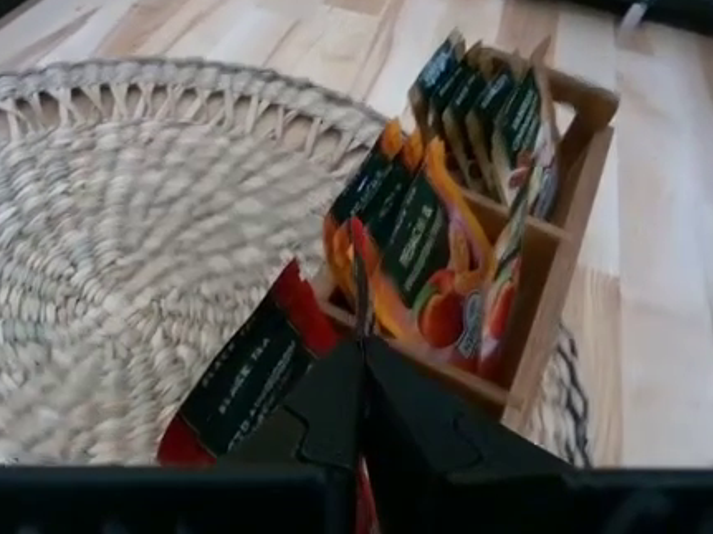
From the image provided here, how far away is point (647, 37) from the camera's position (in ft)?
1.456

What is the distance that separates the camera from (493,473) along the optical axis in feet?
0.191

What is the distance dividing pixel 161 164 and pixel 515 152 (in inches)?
6.69

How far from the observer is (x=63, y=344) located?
19.9 centimetres

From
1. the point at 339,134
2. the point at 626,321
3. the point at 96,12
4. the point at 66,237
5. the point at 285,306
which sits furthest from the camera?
the point at 96,12

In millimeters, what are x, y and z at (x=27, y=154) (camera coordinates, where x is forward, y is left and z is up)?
(256, 166, 57)

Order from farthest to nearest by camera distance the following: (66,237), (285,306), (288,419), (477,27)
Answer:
(477,27), (66,237), (285,306), (288,419)

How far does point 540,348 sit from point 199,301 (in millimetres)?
133

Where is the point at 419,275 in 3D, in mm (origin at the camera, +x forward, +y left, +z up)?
(170, -19, -3)

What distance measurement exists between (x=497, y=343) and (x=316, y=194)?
13.0cm

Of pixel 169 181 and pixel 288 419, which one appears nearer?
pixel 288 419

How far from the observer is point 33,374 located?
0.624ft

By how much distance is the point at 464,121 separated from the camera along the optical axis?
0.691ft

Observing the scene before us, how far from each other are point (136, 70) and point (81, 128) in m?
0.061

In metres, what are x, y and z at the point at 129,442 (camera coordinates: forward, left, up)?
(0.182, 0.080, -0.062)

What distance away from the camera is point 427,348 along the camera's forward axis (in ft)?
0.546

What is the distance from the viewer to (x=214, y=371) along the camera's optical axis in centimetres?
12.9

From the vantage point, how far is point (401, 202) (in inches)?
7.10

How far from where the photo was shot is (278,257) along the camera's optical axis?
0.242 m

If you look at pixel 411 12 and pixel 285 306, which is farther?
pixel 411 12

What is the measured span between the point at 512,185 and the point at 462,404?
151 millimetres

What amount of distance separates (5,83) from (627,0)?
0.454 m

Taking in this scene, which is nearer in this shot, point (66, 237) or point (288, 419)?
point (288, 419)
